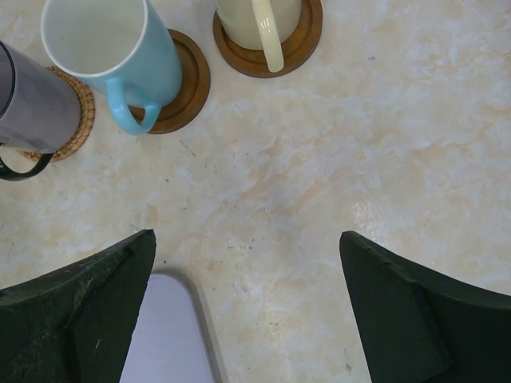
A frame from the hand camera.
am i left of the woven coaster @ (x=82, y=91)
nope

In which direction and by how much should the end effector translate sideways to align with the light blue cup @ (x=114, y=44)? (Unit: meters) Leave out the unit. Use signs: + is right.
-0.123

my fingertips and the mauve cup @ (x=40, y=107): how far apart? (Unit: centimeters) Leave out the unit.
24.2

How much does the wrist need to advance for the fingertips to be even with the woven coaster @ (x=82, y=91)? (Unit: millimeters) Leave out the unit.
220

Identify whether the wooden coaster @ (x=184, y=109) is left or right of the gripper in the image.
left

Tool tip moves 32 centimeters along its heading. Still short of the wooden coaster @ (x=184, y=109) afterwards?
nope

